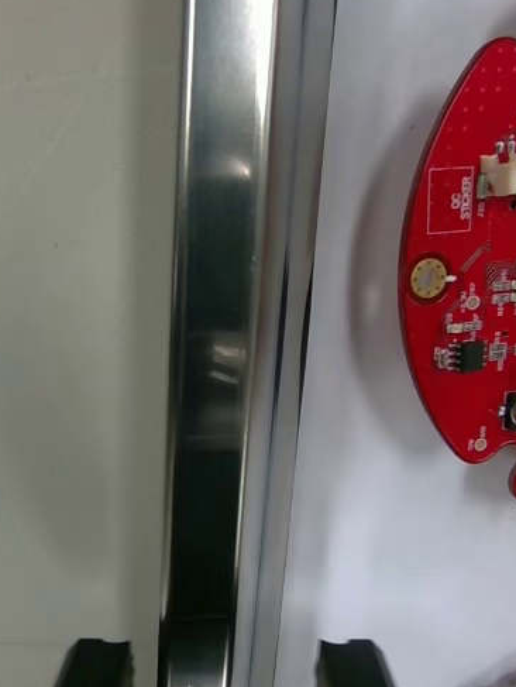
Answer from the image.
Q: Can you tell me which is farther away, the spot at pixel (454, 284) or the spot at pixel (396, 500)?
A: spot at pixel (396, 500)
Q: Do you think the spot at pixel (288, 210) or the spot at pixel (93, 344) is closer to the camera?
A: spot at pixel (288, 210)
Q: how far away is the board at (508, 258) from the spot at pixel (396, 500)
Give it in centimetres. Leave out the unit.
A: 5.1
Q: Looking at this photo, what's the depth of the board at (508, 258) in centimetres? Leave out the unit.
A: 8.9
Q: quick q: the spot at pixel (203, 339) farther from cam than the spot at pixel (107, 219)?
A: Nope
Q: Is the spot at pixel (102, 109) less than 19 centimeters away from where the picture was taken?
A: Yep
